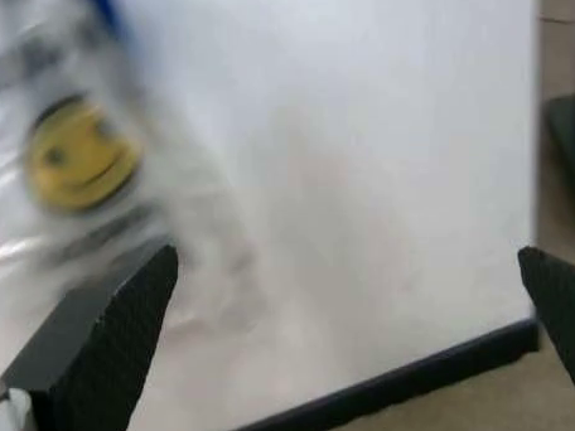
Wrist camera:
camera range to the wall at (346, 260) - 20.8 inches
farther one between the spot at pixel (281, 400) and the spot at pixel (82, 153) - the spot at pixel (281, 400)
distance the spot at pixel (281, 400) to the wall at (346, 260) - 7.7 inches
